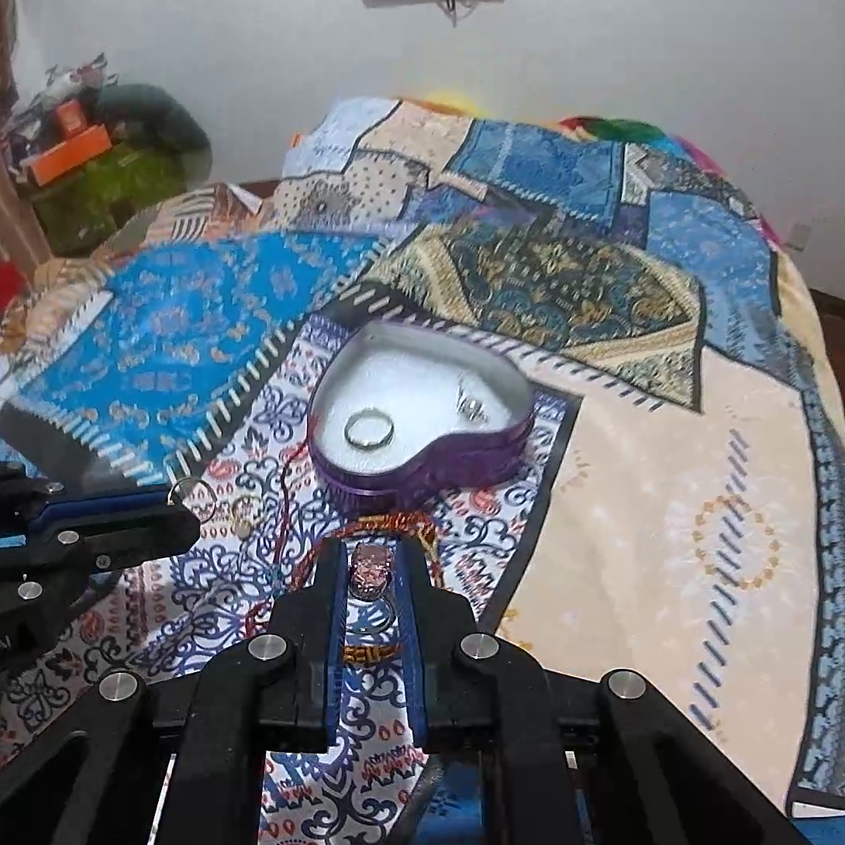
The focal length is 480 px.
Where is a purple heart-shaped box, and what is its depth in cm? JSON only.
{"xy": [440, 467], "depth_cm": 19.4}
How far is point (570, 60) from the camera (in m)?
0.930
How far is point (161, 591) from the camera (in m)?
0.195
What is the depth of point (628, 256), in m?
0.308
